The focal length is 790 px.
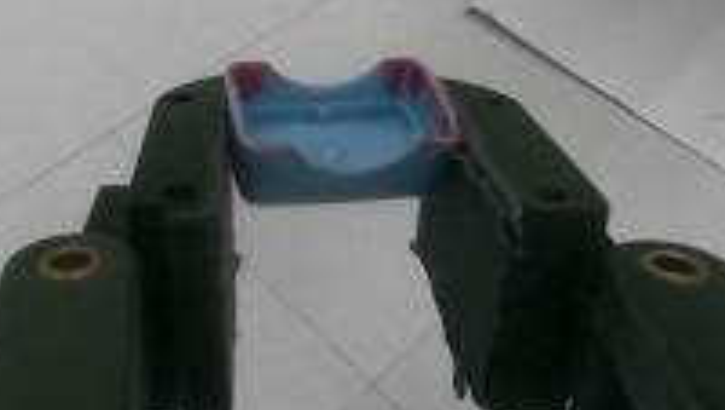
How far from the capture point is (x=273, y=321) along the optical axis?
167mm

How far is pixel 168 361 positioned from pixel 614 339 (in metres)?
0.044

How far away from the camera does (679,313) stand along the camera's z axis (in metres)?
0.073

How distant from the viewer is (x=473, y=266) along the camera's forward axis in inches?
3.62

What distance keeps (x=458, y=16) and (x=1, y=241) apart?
0.137 metres

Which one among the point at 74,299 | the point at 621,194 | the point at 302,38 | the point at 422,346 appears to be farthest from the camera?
the point at 302,38

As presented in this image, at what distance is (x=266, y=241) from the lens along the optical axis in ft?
0.587

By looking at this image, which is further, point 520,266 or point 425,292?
point 425,292

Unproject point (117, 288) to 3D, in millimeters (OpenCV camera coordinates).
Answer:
(-23, 8, 71)

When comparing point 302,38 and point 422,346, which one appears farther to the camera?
point 302,38

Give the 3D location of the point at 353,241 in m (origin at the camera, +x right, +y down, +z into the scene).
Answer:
(-0.003, 0.008, 0.181)

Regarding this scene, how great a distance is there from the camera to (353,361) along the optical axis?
163mm

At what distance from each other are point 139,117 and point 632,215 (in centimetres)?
12.2

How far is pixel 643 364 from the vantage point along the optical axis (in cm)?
7.1

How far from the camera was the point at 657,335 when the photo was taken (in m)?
0.070

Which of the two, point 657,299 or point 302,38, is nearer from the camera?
point 657,299

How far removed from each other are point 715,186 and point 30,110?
0.560 feet

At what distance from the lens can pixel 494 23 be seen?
0.227 meters

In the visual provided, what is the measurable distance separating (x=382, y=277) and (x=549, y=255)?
9.4 centimetres

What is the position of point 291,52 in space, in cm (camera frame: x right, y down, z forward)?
(-2.0, -4.2, 21.6)

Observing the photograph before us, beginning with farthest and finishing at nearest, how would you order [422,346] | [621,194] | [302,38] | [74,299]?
[302,38] > [621,194] > [422,346] > [74,299]

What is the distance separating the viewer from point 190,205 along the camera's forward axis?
0.259 feet

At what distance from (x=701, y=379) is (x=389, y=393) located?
100 mm
